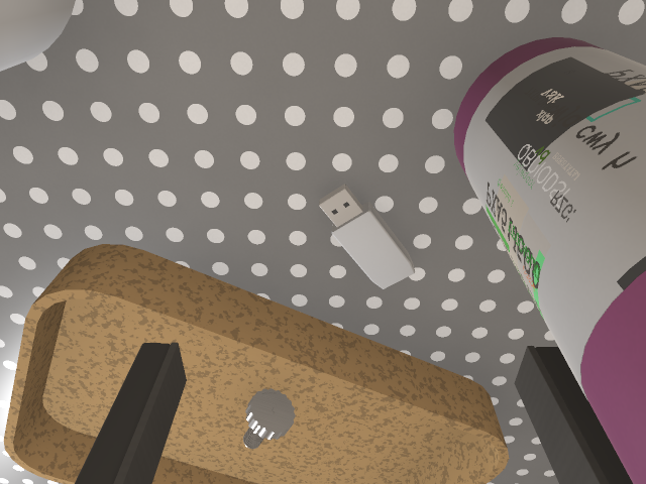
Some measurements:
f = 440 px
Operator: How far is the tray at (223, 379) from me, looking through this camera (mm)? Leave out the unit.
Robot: 227
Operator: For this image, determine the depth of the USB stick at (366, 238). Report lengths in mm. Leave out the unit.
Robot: 170
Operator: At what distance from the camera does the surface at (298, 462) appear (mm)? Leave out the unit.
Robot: 268
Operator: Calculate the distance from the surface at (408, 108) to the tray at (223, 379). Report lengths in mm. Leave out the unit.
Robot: 160
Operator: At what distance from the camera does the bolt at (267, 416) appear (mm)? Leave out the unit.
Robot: 216
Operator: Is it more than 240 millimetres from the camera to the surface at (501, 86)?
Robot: No
